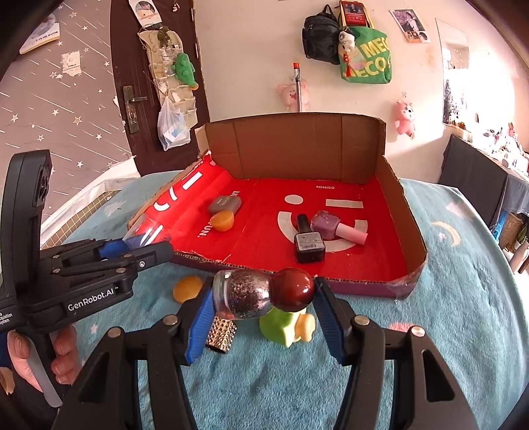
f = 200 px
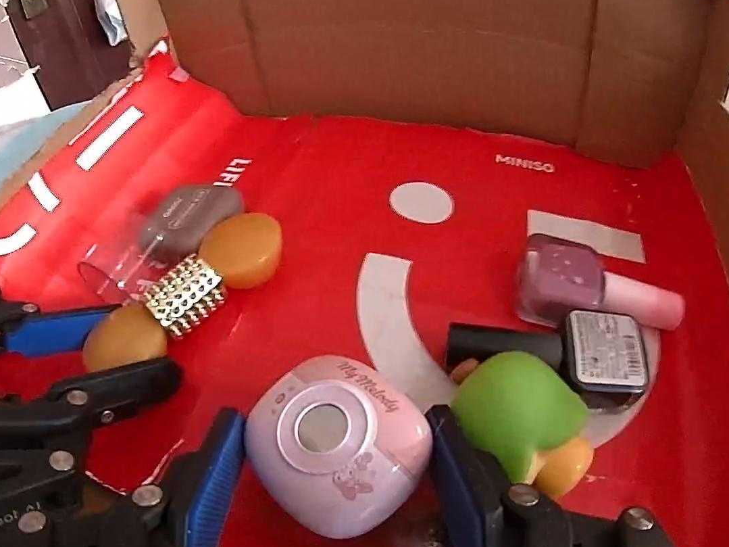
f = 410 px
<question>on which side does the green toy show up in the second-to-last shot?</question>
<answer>Left</answer>
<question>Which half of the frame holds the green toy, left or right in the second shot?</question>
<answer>Right</answer>
